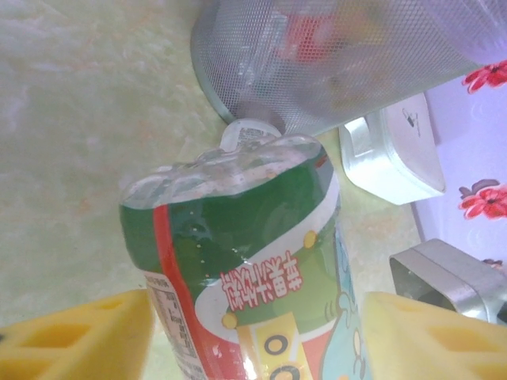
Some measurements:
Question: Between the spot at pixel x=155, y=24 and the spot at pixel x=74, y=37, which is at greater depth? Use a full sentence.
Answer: Ranking the spot at pixel x=155, y=24 and the spot at pixel x=74, y=37 by depth, the farther comes out as the spot at pixel x=155, y=24.

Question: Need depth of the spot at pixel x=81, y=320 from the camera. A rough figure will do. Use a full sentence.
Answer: The spot at pixel x=81, y=320 lies at roughly 71 mm from the camera.

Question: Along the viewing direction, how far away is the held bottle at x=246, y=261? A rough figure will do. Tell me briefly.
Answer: The depth of the held bottle at x=246, y=261 is 80 mm.

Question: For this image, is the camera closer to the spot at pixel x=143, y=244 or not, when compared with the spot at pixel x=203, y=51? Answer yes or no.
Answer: yes

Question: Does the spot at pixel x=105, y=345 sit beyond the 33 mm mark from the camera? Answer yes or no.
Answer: yes

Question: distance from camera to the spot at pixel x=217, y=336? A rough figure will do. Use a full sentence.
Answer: The camera sees the spot at pixel x=217, y=336 at a depth of 84 mm.

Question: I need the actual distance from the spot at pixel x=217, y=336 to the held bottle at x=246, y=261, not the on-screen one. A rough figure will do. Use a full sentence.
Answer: In the real scene, the spot at pixel x=217, y=336 and the held bottle at x=246, y=261 are separated by 23 mm, point to point.

